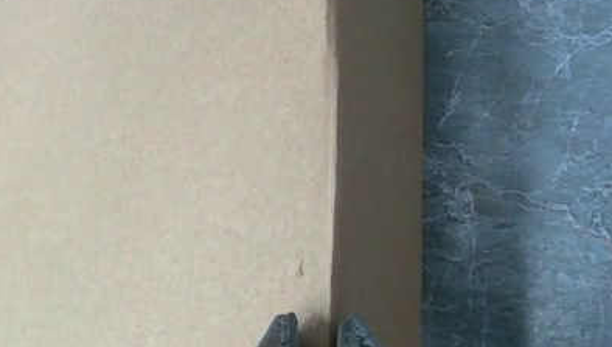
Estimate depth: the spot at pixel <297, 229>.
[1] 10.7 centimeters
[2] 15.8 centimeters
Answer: 2
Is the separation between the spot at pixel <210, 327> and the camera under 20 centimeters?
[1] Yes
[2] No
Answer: 1
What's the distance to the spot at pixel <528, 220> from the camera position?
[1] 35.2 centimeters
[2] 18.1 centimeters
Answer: 2
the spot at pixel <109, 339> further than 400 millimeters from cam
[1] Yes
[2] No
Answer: 2
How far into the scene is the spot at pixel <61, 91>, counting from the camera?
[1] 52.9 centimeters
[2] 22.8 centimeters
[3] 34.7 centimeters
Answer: 2
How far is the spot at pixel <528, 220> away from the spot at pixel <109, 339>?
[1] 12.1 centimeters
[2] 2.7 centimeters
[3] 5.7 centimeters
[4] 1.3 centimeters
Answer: 1
